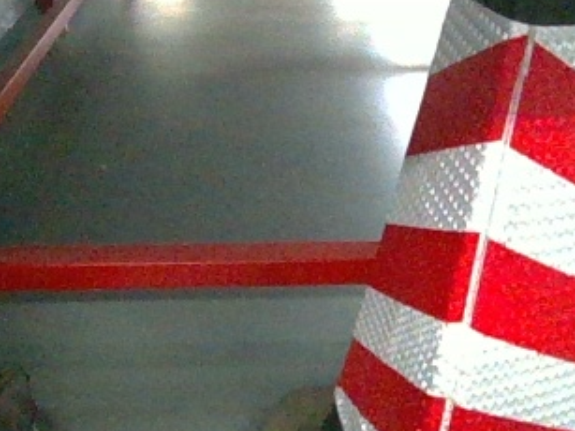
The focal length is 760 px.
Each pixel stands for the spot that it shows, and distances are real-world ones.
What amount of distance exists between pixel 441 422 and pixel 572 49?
0.893 ft

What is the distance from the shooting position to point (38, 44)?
154.7 cm

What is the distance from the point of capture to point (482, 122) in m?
0.477

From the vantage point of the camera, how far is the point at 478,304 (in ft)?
1.670

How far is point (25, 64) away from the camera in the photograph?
1.448m

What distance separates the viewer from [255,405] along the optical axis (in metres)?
0.861

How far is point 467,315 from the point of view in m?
0.513

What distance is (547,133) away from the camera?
46.9 centimetres

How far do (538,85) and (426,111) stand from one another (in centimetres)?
11.2

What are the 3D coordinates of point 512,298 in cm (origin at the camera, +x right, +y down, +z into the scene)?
(15.1, 5.6, 51.1)

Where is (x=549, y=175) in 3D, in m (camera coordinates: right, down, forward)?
(0.165, -0.025, 0.480)

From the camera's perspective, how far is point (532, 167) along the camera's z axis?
0.476 meters

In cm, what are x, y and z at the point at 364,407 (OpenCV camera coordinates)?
(6.7, 16.9, 66.5)

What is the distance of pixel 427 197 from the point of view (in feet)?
1.798
